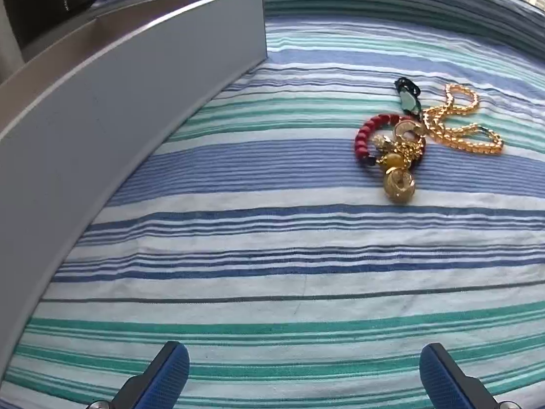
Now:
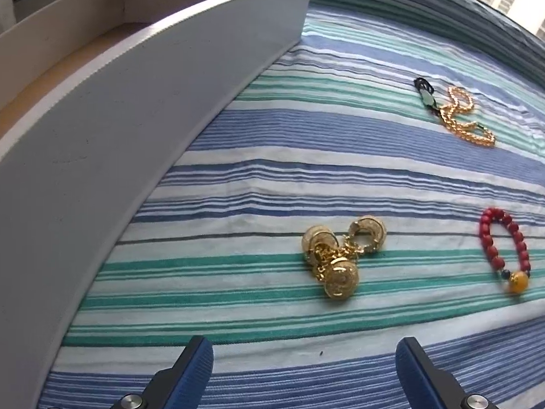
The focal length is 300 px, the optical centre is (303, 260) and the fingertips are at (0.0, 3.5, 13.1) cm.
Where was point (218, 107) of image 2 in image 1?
[143, 153]
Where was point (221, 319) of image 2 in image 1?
[92, 383]
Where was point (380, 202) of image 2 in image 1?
[286, 254]
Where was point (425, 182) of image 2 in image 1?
[369, 218]
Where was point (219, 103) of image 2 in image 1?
[143, 151]
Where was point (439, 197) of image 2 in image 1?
[386, 238]
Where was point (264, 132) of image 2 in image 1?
[176, 178]
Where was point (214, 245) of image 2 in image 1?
[99, 310]
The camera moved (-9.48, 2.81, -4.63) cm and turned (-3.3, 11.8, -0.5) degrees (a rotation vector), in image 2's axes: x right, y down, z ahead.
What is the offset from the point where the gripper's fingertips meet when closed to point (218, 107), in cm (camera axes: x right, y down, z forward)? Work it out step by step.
Same point in image 1: (143, 153)
Lens distortion: too large to triangulate
Estimated depth ≈ 21.0 cm
Right of the camera ≈ -6.7 cm
Down from the camera ≈ -12.2 cm
From the fingertips = (right, down, depth) − fingertips = (-6.7, -12.2, 21.0) − (0.0, 3.5, 13.1) = (-6.7, -15.7, 7.9) cm
Would closing now pinch that exact spot? no
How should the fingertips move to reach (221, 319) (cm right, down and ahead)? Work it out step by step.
Same point in image 1: (92, 383)
Lens distortion: too large to triangulate
Estimated depth ≈ 14.6 cm
Right of the camera ≈ -4.1 cm
Down from the camera ≈ 3.0 cm
From the fingertips = (right, down, depth) − fingertips = (-4.1, 3.0, 14.6) − (0.0, 3.5, 13.1) = (-4.1, -0.5, 1.5) cm
Would closing now pinch that exact spot? no
